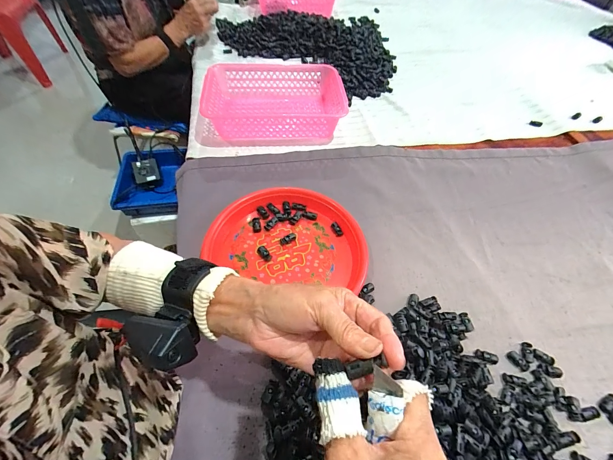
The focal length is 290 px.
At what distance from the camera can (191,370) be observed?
14.50 inches

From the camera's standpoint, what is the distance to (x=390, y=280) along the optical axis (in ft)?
1.538

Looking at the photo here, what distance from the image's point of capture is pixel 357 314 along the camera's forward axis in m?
0.226

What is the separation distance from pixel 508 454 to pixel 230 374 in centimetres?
33.3

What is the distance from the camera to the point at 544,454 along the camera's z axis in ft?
1.073

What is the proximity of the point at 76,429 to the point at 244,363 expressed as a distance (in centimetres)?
17.7

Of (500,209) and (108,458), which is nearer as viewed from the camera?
(108,458)

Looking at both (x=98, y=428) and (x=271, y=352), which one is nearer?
(x=271, y=352)

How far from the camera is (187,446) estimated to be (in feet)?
1.077

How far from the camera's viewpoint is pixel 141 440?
1.018 feet

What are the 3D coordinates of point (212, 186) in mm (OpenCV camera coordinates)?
(-189, -87, 574)

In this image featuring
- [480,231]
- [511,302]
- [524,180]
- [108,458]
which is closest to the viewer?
[108,458]

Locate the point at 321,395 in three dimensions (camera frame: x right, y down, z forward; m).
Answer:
(0.009, 0.102, 0.177)

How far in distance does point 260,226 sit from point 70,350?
0.301m

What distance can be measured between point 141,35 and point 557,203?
1.136 metres

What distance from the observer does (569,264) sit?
1.656ft

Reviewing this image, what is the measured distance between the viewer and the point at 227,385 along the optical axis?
0.366 m

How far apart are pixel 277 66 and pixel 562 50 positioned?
40.27 inches

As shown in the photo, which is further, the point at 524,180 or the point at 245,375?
the point at 524,180

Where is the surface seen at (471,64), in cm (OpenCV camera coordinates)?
(52.0, -52.0, 90.3)

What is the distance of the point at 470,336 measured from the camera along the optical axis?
0.422 meters

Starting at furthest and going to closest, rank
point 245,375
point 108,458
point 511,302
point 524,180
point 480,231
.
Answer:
point 524,180 → point 480,231 → point 511,302 → point 245,375 → point 108,458

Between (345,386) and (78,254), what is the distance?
0.268 metres
